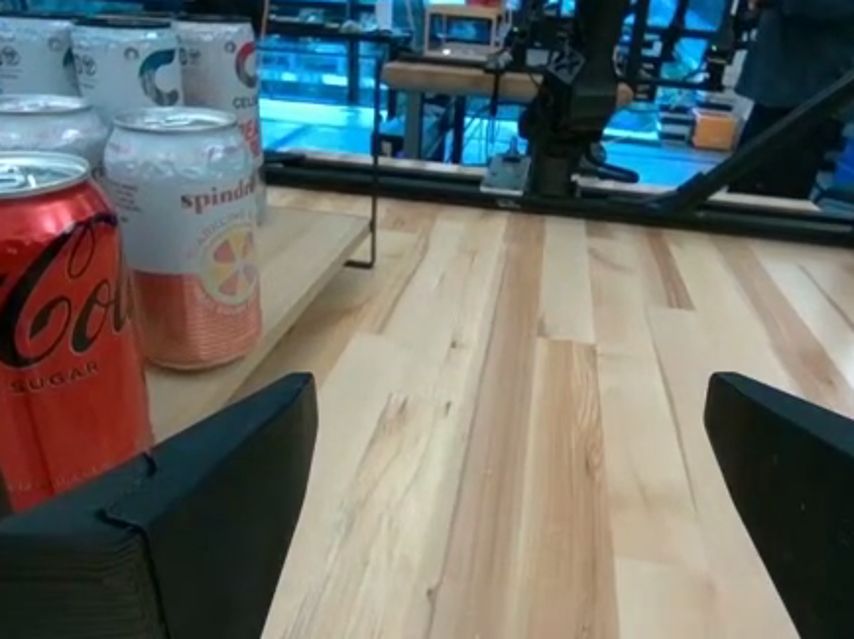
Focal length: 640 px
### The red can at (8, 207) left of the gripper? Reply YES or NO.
YES

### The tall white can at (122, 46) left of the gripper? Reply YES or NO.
YES

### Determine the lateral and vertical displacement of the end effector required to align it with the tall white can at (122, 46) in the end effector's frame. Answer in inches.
7.9 to the left, then 2.5 up

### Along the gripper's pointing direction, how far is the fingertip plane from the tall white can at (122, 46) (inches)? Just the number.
11.4

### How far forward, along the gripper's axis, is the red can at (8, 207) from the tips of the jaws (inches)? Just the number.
3.7

